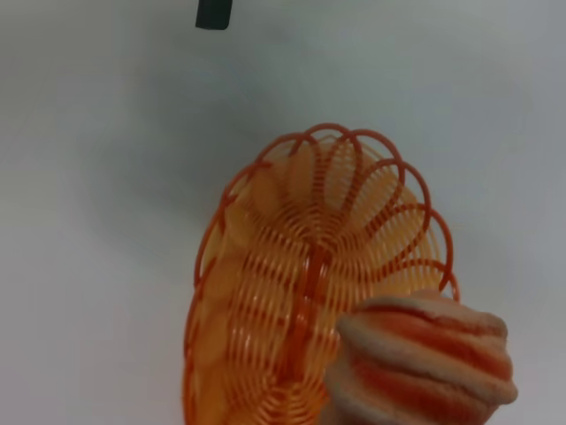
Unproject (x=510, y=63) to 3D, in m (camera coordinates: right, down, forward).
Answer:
(0.162, -0.110, 0.395)

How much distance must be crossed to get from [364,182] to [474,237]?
9.5 centimetres

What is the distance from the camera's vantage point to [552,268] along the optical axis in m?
0.358

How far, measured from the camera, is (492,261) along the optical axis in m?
0.345

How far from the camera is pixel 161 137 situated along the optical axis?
0.298m

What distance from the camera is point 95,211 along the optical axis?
0.907 feet

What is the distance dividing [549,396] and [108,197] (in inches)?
11.25

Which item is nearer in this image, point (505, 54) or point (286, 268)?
point (286, 268)

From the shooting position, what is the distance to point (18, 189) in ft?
0.880

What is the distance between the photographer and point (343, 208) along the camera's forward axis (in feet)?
0.982

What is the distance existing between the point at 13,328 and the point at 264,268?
0.121m

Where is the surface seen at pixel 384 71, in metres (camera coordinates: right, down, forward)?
(0.064, -0.095, 0.358)

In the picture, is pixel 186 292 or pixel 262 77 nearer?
pixel 186 292

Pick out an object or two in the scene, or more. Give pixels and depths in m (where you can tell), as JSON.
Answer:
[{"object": "basket", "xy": [309, 266], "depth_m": 0.285}, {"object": "bread", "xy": [425, 359]}]

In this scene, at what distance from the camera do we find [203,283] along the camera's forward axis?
242 mm

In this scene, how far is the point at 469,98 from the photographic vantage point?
374 millimetres

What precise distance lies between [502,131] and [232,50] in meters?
0.194
